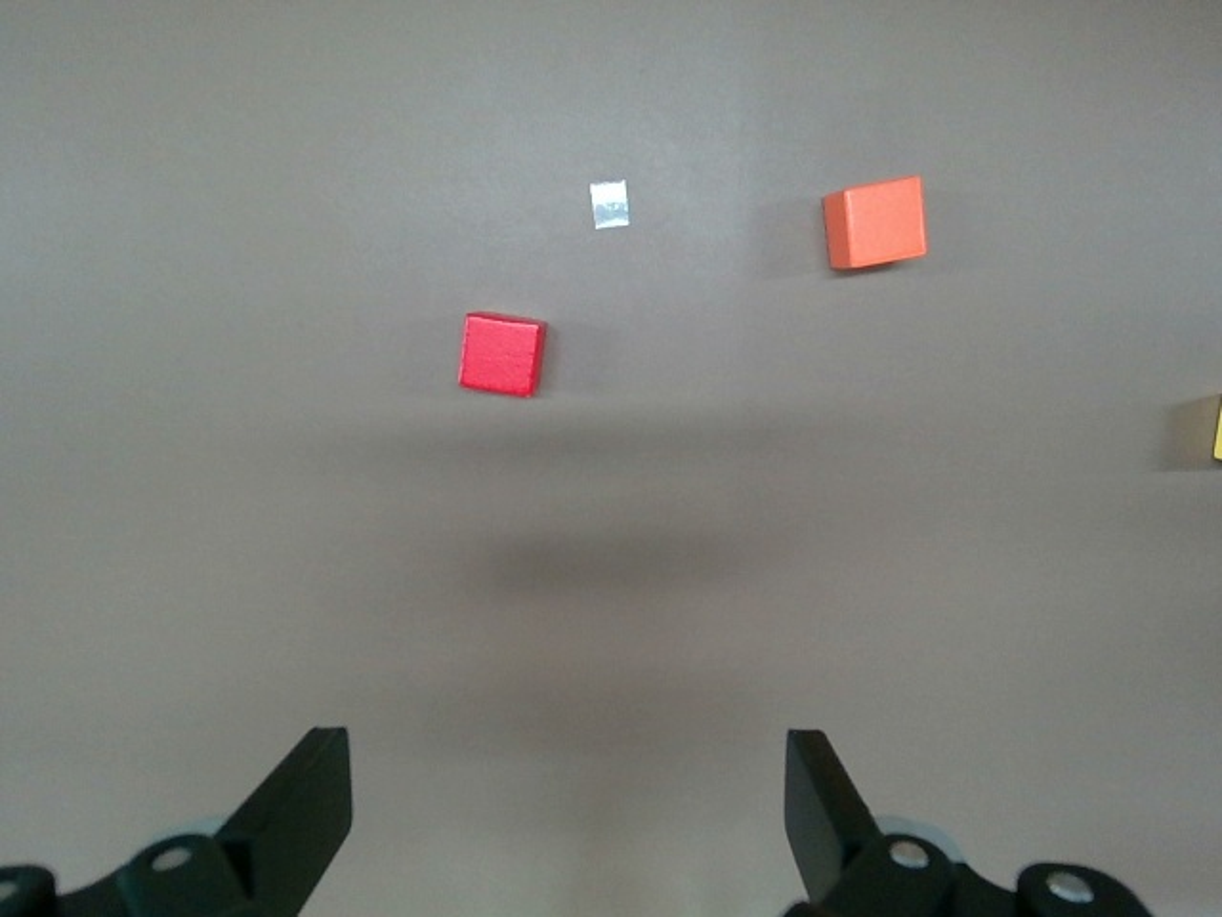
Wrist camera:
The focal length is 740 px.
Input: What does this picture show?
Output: A plain grey surface seen from a gripper's camera, with a few brightly coloured blocks and a small shiny patch on it, and two dark gripper fingers at the bottom.
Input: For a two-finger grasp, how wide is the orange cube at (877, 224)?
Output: 6.3 cm
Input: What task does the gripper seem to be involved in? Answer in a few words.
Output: Picking up coloured blocks
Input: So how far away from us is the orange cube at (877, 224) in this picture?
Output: 46.4 cm
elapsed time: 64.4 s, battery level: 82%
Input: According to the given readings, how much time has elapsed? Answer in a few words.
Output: 64.4 s
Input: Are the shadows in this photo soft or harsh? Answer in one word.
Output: Soft
